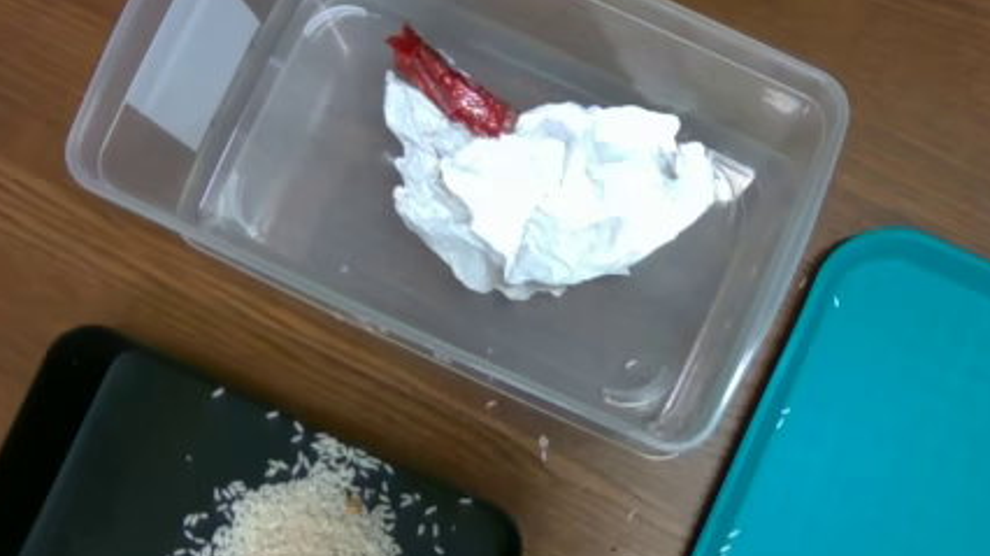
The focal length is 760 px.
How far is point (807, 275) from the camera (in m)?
0.43
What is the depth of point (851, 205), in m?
0.44
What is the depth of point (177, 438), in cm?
42.3
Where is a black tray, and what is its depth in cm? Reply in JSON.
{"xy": [131, 440], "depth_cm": 42.3}
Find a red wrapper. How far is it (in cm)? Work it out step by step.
Location: (465, 103)
Edge pixels: (388, 39), (504, 132)
Apparent span = sqrt((504 - 388)^2 + (132 - 39)^2) = 149 px
Real span ≈ 8.0 cm
Depth = focal length * real span / apparent span = 760 * 8.0 / 149 = 40.8 cm
